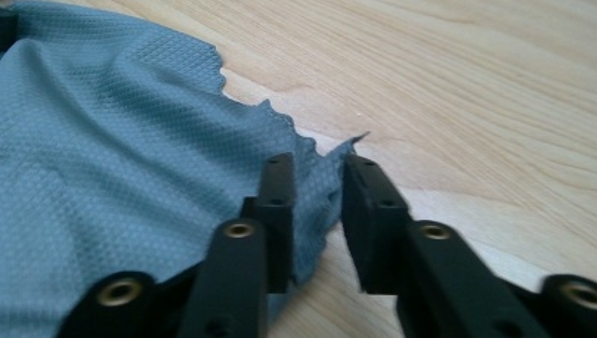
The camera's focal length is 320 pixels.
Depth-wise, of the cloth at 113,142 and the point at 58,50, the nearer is the cloth at 113,142.
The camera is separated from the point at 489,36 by 0.18 metres.
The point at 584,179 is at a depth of 0.14 metres.
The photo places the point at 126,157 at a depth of 0.12 metres.
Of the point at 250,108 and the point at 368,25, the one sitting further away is the point at 368,25.
